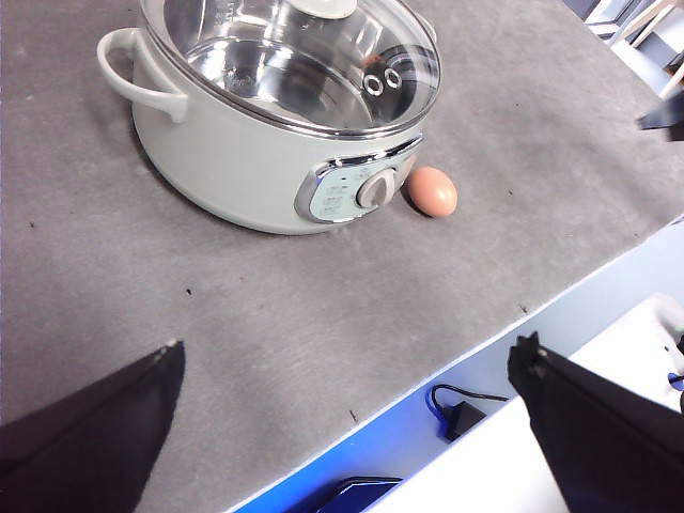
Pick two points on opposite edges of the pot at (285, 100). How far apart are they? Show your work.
Actual size ≈ 23.3 cm
Edge pixels: (134, 117), (423, 117)
Apparent size = 423 − 134 = 289 px
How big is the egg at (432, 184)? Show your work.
Actual size ≈ 5.3 cm
Edge pixels: (432, 167), (432, 216)
Apparent size = 216 − 167 = 49 px
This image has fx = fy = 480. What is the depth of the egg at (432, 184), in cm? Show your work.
Distance = focal length × actual size / apparent size = 480 × 5.3 / 49 = 51.9 cm
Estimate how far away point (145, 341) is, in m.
0.35
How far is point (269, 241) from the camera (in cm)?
43.3
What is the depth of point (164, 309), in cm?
36.9
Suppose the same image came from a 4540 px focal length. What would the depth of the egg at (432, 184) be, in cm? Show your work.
Distance = focal length × actual size / apparent size = 4540 × 5.3 / 49 = 491.1 cm
